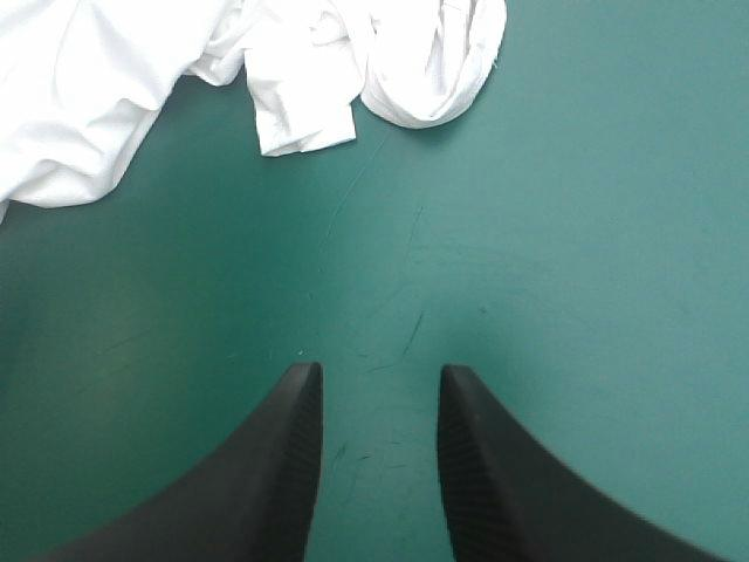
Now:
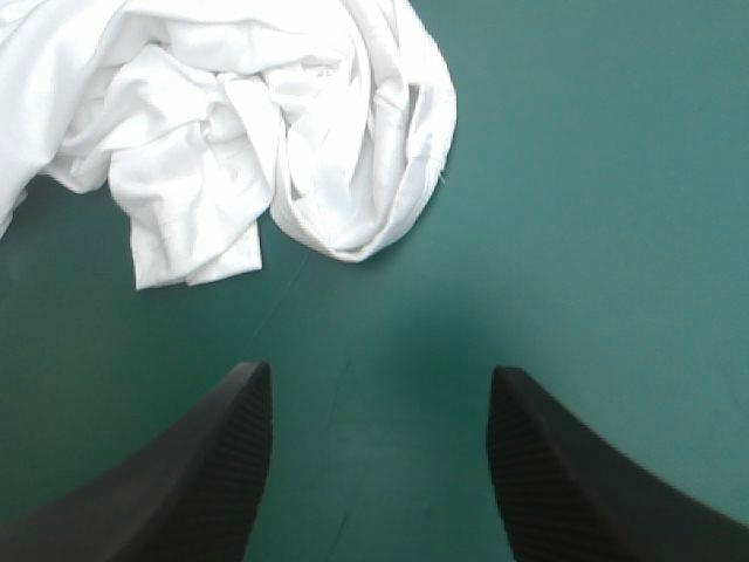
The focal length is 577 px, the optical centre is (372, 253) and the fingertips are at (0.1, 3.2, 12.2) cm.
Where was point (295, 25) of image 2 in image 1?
out of view
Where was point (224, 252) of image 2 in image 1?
[327, 126]
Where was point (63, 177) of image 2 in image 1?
[205, 74]
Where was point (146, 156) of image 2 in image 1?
[271, 52]
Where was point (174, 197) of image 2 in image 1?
[291, 83]
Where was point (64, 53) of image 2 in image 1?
out of view
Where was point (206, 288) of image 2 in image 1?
[313, 155]
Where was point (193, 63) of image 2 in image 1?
out of view
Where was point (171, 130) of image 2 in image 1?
[289, 33]
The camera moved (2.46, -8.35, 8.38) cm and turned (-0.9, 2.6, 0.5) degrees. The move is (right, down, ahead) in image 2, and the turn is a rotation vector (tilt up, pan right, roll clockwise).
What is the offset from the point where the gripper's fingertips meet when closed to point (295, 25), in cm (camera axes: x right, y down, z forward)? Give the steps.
In image 1: out of view, so can't triangulate
Depth ~ 26.3 cm
Right of the camera = (x - centre x) * depth / focal length = (295 - 372) * 26.3 / 577 = -3.5 cm
Down from the camera = (y - centre y) * depth / focal length = (25 - 253) * 26.3 / 577 = -10.4 cm
Offset = (right, down, depth) - fingertips = (-3.5, -10.4, 26.3) - (0.1, 3.2, 12.2) = (-3.6, -13.6, 14.1) cm
Would closing now pinch that exact spot? no
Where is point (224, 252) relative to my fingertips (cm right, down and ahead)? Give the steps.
In image 1: (327, 126)
Lens distortion: small
Without the rotation = (327, 126) rotated by (0.9, -2.6, -0.5) degrees = (299, 116)
Parallax in y = 116 - 252 = -136 px
Pixels from centre = 116 - 253 = -137 px
Depth = (focal length * move down - pixels from centre * move ahead) / parallax = (577 * (-8.35) - (-137) * 8.38) / (-136) = (-4817.95 - (-1148.06)) / (-136) = -3669.89 / (-136) = 27.0 cm
Right of the camera = (x - centre x) * depth / focal length = (224 - 372) * 27.0 / 577 = -6.9 cm
Down from the camera = (y - centre y) * depth / focal length = (252 - 253) * 27.0 / 577 = 0.0 cm
Offset = (right, down, depth) - fingertips = (-6.9, 0.0, 27.0) - (0.1, 3.2, 12.2) = (-7.0, -3.2, 14.8) cm
Would closing now pinch that exact spot? no
